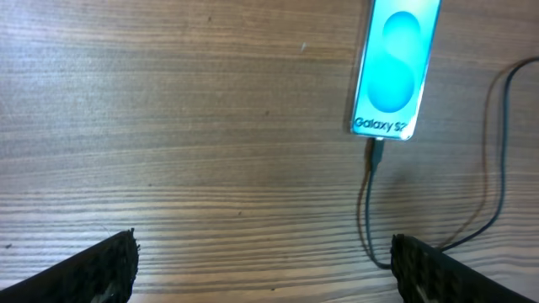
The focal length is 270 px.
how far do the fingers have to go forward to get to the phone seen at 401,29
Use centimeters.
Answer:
That'd be 21.2 centimeters.
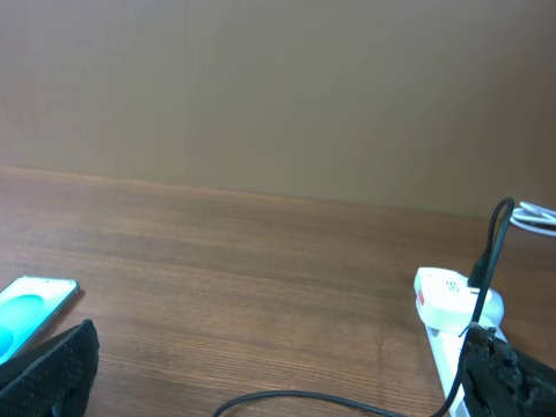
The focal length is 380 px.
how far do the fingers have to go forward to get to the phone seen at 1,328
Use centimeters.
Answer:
That'd be 17.7 centimeters.
